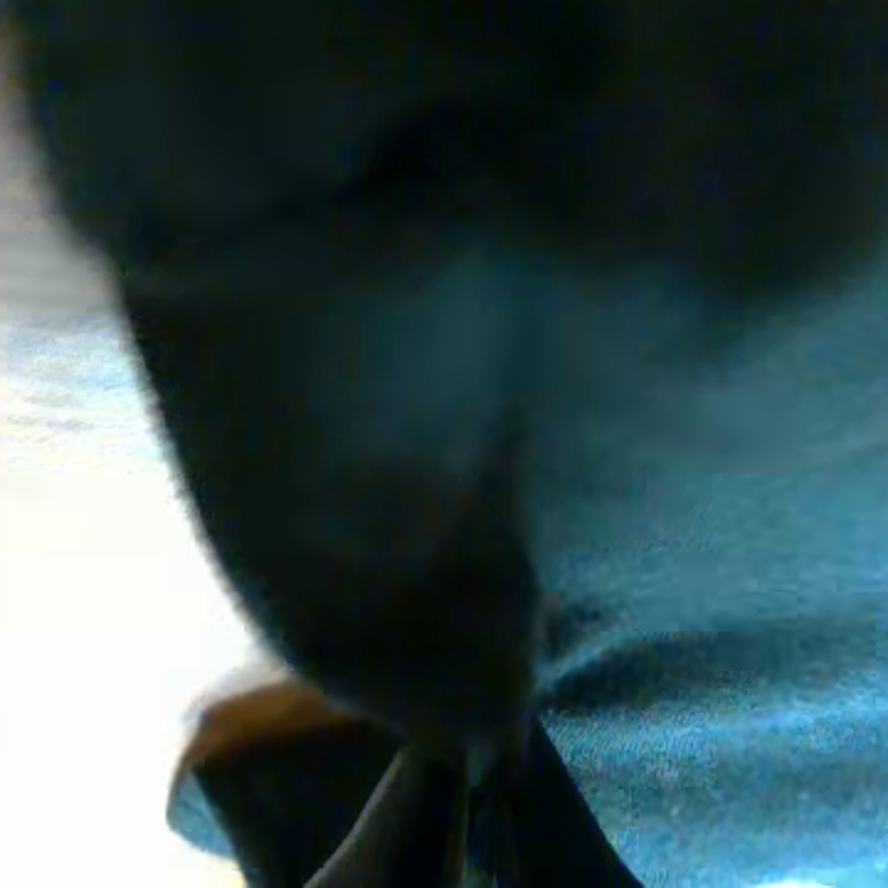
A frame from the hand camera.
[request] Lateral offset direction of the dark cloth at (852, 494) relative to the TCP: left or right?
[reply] My answer: right.
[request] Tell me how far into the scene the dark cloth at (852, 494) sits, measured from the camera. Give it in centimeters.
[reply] The depth is 8.1 cm.
